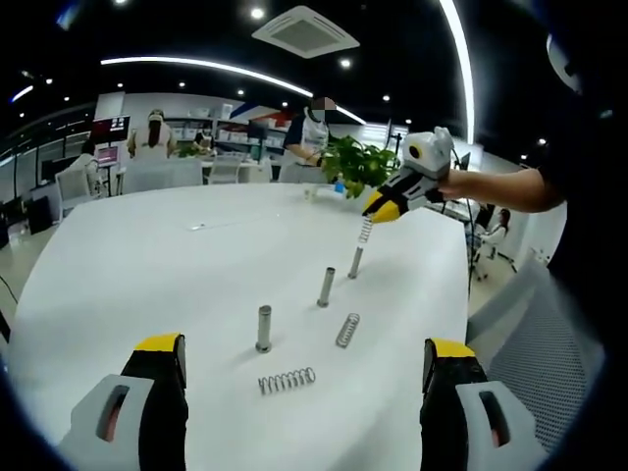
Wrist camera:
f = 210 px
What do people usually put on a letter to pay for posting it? A postage stamp
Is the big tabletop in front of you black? No, it's white
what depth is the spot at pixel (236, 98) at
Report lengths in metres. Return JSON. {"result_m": 3.95}
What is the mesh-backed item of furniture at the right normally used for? Sitting on
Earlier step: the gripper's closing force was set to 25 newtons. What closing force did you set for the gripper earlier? The closing force was set to 25 newtons.
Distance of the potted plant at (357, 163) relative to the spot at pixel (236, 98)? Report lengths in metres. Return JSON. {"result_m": 4.90}
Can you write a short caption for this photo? A gripper handles a metal coil over a table in a busy office.
